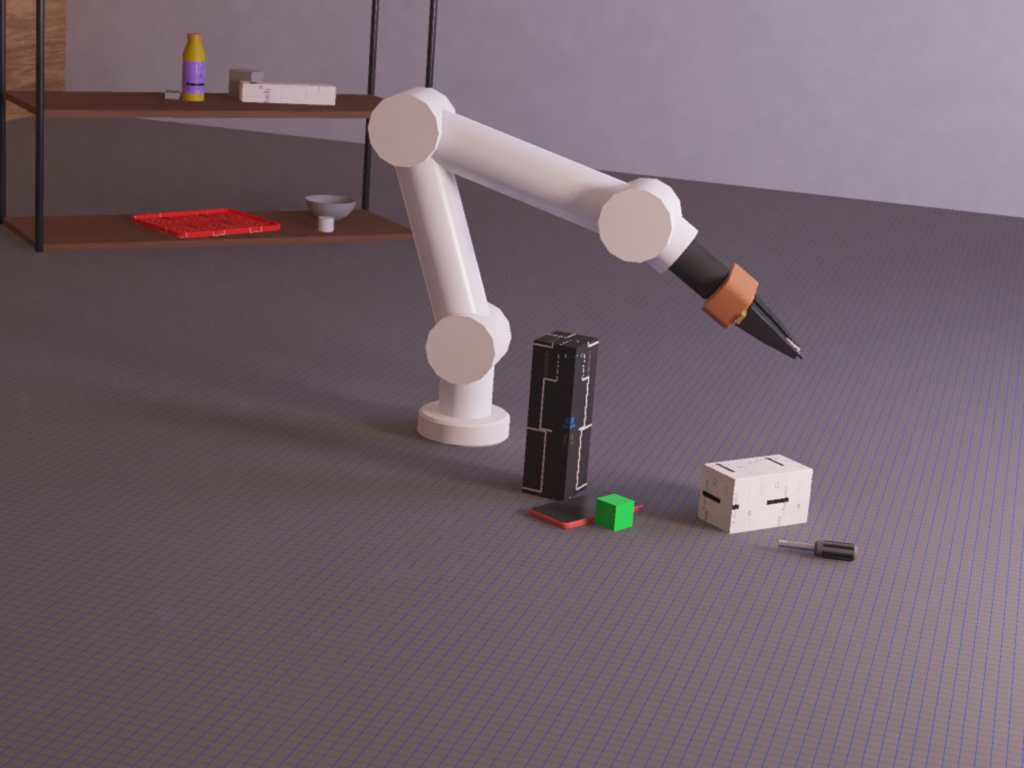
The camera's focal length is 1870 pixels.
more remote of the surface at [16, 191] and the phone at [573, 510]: The surface at [16, 191]
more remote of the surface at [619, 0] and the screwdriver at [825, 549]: The surface at [619, 0]
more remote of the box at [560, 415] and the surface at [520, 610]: The box at [560, 415]
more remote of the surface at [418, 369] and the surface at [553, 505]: The surface at [418, 369]
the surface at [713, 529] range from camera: 2.39 m
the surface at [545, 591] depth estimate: 2.14 m
